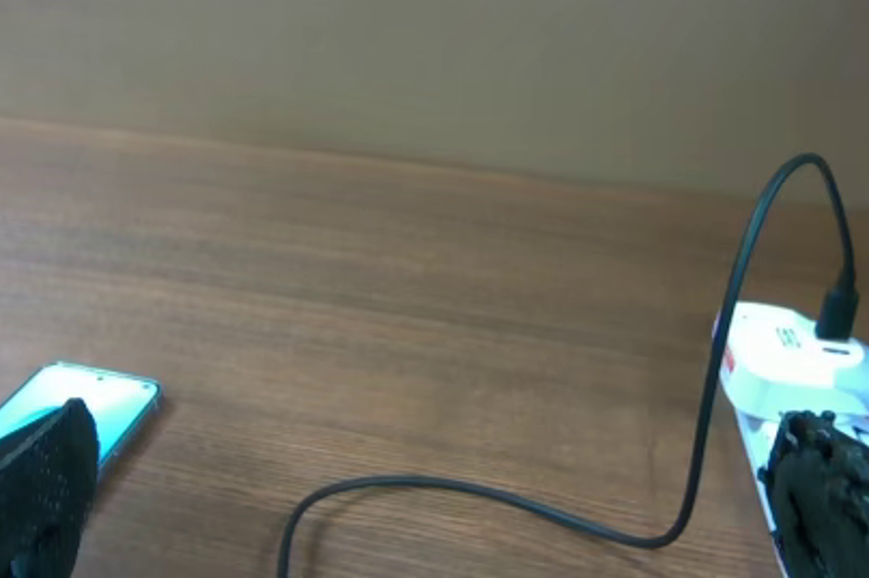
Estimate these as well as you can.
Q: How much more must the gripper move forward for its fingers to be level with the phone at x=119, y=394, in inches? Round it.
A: 8
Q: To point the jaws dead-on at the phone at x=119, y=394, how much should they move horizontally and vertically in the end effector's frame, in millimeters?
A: left 158, then down 166
